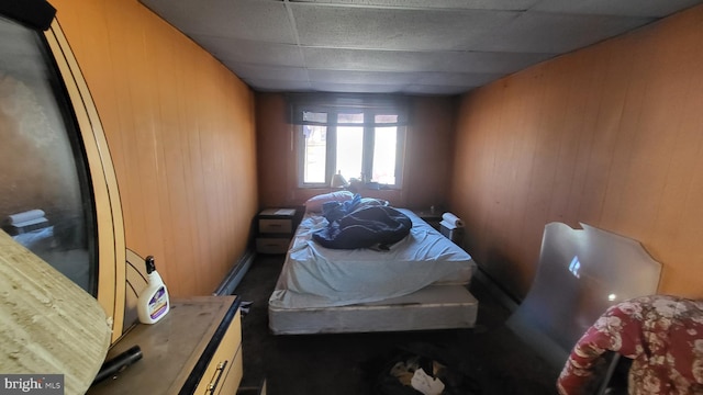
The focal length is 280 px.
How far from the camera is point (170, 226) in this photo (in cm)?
173

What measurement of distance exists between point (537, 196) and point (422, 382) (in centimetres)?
170

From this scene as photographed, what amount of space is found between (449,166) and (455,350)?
102 inches

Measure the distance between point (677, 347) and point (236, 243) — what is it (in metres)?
3.14

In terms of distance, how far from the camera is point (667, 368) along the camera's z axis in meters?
1.11

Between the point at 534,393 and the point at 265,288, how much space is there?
2.29 m

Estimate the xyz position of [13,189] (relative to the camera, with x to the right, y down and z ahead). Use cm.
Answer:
(-87, -2, 74)

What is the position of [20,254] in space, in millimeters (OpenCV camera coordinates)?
(-655, 112, 562)

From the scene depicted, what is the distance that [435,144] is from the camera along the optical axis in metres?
3.98

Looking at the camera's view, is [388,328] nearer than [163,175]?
No

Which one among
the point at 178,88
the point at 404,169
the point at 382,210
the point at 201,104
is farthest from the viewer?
the point at 404,169

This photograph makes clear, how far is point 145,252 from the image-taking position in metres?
1.48

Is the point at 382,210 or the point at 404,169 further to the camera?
the point at 404,169

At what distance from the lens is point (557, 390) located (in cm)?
164

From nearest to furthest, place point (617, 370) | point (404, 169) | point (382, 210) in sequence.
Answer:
point (617, 370) → point (382, 210) → point (404, 169)

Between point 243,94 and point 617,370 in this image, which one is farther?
point 243,94

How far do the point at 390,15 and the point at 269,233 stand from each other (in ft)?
9.21

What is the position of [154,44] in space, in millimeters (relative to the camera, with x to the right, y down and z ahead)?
(-1084, -843, 1563)

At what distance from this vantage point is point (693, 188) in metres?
1.30

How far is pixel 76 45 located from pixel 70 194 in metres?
0.60

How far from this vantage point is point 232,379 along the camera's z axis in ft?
3.88

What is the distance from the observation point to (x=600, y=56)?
1.79 m

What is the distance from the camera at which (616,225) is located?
1667 millimetres
